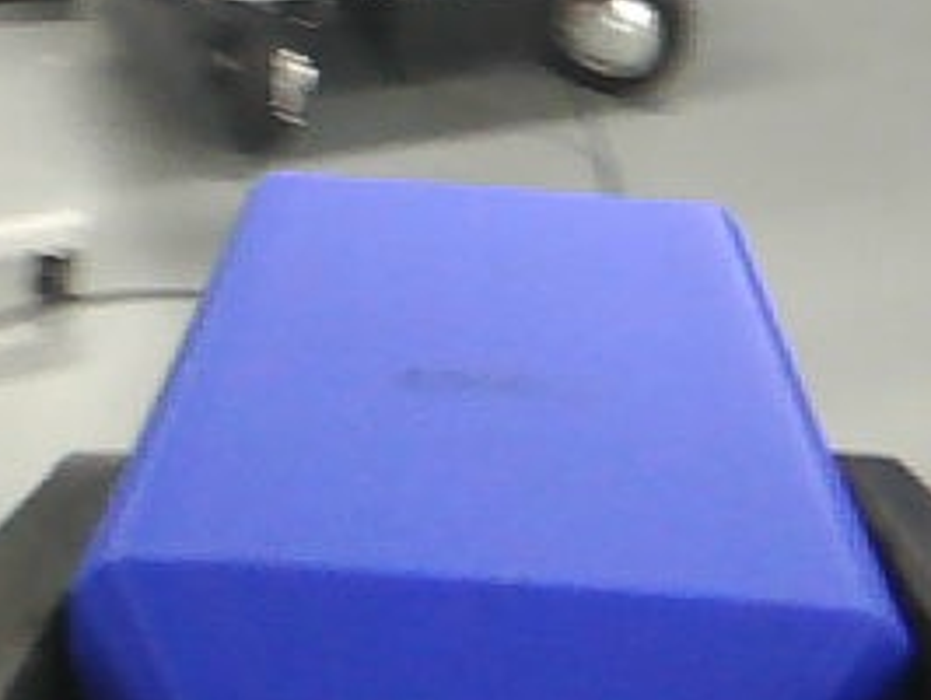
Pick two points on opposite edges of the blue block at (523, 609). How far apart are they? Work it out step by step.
Real size ≈ 4.5 cm
Opposite edges: (68, 609), (901, 609)
Apparent size = 901 - 68 = 833 px
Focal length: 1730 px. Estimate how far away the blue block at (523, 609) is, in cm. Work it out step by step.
Distance = focal length * real size / apparent size = 1730 * 4.5 / 833 = 9.3 cm
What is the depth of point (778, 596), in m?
0.094
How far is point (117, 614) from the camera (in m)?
0.092
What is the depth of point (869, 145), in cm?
220.2
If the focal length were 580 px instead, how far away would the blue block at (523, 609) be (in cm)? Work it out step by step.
Distance = focal length * real size / apparent size = 580 * 4.5 / 833 = 3.1 cm
